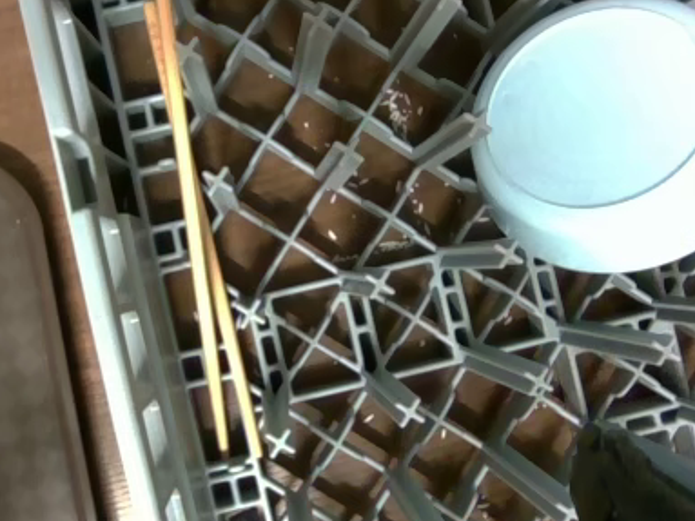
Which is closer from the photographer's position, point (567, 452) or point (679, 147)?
point (679, 147)

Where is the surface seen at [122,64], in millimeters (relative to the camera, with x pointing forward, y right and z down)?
(304, -121, -106)

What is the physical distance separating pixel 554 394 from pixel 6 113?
337 mm

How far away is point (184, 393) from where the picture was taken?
11.46 inches

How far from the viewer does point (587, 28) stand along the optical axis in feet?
0.820

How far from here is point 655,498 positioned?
3.02 inches

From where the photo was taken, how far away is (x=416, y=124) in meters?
0.328

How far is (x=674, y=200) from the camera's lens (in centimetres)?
23.6

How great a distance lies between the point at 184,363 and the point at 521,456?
177mm

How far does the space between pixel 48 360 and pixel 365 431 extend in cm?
17.6

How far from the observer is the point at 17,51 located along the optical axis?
11.92 inches

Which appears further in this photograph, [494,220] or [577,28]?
[494,220]

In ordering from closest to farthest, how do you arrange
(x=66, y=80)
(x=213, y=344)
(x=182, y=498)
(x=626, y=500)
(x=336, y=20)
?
(x=626, y=500) < (x=66, y=80) < (x=182, y=498) < (x=213, y=344) < (x=336, y=20)

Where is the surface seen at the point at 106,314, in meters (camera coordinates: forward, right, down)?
(0.213, -0.092, 0.021)

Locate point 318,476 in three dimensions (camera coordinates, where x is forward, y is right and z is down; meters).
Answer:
(0.318, -0.017, 0.117)

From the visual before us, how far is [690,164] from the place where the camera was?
0.230m

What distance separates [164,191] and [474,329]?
181 millimetres

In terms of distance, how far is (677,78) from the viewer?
0.233 m

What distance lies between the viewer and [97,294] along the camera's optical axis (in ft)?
0.697

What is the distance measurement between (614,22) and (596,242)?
86 millimetres

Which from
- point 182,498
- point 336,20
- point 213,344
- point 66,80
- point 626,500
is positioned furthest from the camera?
point 336,20

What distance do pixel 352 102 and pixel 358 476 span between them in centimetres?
20.3

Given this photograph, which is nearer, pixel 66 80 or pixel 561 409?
pixel 66 80
